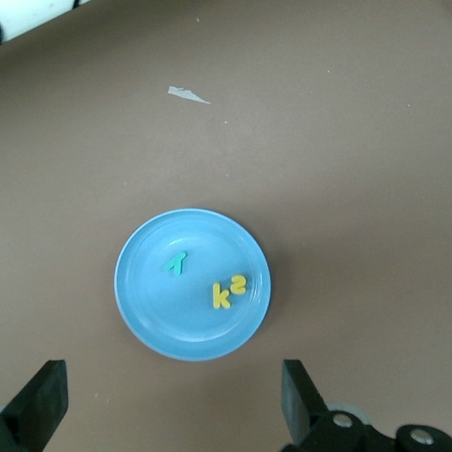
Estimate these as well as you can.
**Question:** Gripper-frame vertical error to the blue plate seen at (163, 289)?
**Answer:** For the arm to point straight at the blue plate seen at (163, 289), its up/down shift in gripper coordinates is 0.044 m down.

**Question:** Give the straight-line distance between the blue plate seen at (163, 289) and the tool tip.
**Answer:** The fingertips are 0.320 m from the blue plate seen at (163, 289).

